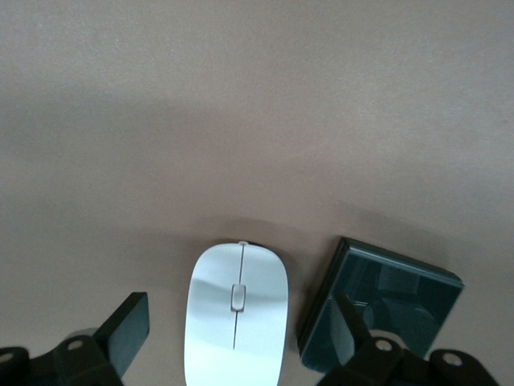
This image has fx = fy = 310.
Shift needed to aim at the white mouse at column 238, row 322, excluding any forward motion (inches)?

The end effector points straight at the white mouse at column 238, row 322 after shifting 0.0 inches to the left and 0.2 inches down.

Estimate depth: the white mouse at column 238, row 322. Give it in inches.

Measured from the camera, the white mouse at column 238, row 322 is 6.5 inches away.

